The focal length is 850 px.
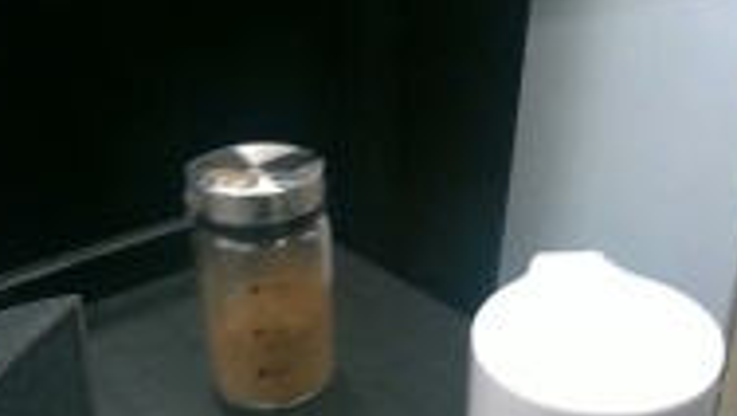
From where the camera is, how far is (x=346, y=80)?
3.678 feet

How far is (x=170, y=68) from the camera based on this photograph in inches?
37.91

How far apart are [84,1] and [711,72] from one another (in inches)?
45.26

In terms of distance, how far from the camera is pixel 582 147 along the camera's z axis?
6.111ft

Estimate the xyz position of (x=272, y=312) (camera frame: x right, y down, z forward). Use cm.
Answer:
(-4.5, 5.0, 40.8)

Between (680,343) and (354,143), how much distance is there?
3.052 feet

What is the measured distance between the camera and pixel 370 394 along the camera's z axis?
0.438 metres

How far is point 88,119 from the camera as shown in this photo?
3.012 feet

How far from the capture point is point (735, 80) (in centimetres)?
153.5

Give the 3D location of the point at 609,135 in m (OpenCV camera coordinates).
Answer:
(0.516, -0.153, 1.796)

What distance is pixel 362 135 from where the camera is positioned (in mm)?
1145

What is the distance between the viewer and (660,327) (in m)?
0.242

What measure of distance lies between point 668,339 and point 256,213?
0.207 metres

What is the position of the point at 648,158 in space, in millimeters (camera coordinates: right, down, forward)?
(580, -101, 1729)

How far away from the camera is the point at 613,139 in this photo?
1.785 meters
